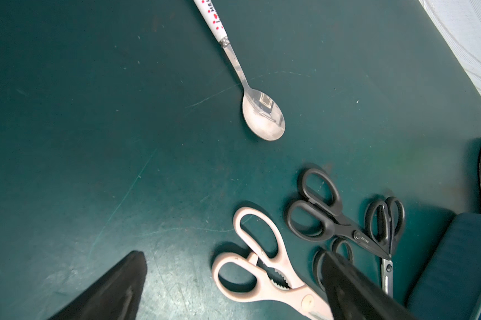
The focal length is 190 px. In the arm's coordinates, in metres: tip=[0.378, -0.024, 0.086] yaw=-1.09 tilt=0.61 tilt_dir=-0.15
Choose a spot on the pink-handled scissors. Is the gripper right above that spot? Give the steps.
Pink-handled scissors: at (299, 296)
Where the gripper would land: (202, 220)
Offset right in the image ≈ 0.099 m
Offset up in the image ≈ -0.084 m
Image right, in the arm's axes = (cos(yaw), sin(yaw)) = (cos(-1.09), sin(-1.09)) = (0.462, -0.887)
Image up, in the arm's axes = (-sin(yaw), cos(yaw)) = (0.887, 0.462)
Move = offset right * image right + offset up * image up = 0.099 * (0.462, -0.887) + (-0.084) * (0.887, 0.462) = (-0.029, -0.127) m
New position = tip + move = (0.378, -0.024) + (-0.029, -0.127) = (0.349, -0.151) m
Length of the move = sqrt((-0.029)^2 + (-0.127)^2) = 0.130 m
Lined up (within 0.02 m)? 0.130 >= 0.02, so no
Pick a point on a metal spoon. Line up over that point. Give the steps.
Metal spoon: at (262, 114)
Where the gripper would land: (202, 220)
Offset right in the image ≈ 0.051 m
Offset up in the image ≈ 0.089 m
Image right, in the arm's axes = (cos(yaw), sin(yaw)) = (cos(-1.09), sin(-1.09)) = (0.462, -0.887)
Image up, in the arm's axes = (-sin(yaw), cos(yaw)) = (0.887, 0.462)
Move = offset right * image right + offset up * image up = 0.051 * (0.462, -0.887) + 0.089 * (0.887, 0.462) = (0.103, -0.004) m
New position = tip + move = (0.378, -0.024) + (0.103, -0.004) = (0.481, -0.028) m
Length of the move = sqrt(0.103^2 + (-0.004)^2) = 0.103 m
Lined up to begin with (within 0.02 m)? 0.103 >= 0.02, so no
